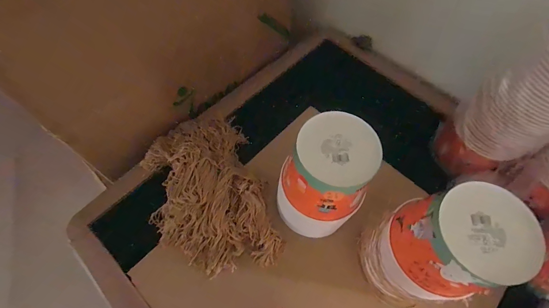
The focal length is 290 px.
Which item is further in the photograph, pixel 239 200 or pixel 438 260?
pixel 239 200

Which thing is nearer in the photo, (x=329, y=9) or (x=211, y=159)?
(x=211, y=159)

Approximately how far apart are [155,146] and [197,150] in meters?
0.108

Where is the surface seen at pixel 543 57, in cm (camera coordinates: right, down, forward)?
(40.2, -14.5, 42.9)

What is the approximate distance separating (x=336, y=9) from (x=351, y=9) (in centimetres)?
4.2

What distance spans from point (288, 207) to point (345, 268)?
173 millimetres

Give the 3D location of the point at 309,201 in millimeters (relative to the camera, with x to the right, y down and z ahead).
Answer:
(59, 82, 490)

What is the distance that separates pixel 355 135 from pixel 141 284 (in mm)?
503

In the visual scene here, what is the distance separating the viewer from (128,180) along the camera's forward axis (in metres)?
0.660

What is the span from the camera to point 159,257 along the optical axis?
597mm

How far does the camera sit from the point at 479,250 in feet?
1.188

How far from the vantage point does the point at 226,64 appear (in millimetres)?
776

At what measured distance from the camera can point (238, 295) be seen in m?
0.579

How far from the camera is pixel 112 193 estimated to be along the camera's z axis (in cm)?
64.9

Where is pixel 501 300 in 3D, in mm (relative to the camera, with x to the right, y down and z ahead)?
(449, 290, 566)

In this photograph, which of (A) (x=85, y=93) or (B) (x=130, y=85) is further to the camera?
(B) (x=130, y=85)

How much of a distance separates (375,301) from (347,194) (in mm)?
307

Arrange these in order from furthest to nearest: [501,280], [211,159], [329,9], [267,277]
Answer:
[329,9] > [211,159] > [267,277] > [501,280]

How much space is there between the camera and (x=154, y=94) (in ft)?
2.137

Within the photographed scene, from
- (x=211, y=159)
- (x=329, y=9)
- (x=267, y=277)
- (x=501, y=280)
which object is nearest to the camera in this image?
(x=501, y=280)

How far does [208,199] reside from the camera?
1.968ft

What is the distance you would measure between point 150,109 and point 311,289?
20.92 inches

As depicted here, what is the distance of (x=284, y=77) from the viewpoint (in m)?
0.834
